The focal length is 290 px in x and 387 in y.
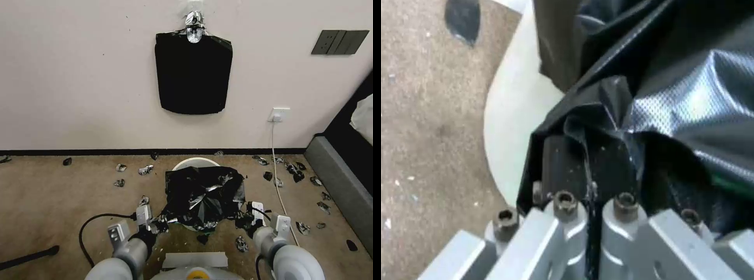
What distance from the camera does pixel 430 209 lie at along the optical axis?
34.1 cm

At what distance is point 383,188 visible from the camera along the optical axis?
319mm

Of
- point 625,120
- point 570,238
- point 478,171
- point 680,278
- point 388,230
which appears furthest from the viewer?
point 478,171

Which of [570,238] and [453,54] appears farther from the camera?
[453,54]

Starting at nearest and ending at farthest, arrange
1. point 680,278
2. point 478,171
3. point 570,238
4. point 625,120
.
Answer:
point 680,278 < point 570,238 < point 625,120 < point 478,171

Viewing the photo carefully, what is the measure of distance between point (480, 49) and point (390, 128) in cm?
14.5

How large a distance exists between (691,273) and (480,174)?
1.110 ft

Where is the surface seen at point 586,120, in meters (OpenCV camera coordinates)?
(0.009, -0.007, 0.134)

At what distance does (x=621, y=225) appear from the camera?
10.0cm

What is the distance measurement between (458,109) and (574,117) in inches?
11.32

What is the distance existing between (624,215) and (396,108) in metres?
0.33

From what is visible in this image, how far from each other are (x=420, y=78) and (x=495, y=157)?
12.3 cm

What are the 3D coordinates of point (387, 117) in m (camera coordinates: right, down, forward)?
(-0.211, -0.020, 0.332)

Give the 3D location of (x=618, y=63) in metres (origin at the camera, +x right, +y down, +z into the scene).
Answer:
(0.024, -0.027, 0.139)

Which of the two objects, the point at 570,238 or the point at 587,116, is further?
the point at 587,116

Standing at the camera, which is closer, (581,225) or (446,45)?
(581,225)

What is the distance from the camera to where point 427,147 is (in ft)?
1.15

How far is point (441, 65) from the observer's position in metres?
0.38

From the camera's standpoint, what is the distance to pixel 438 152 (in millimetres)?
357

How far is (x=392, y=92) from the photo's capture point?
0.34 meters

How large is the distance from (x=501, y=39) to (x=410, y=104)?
150mm

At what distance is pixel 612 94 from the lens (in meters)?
0.13

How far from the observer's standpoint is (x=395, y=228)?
318mm
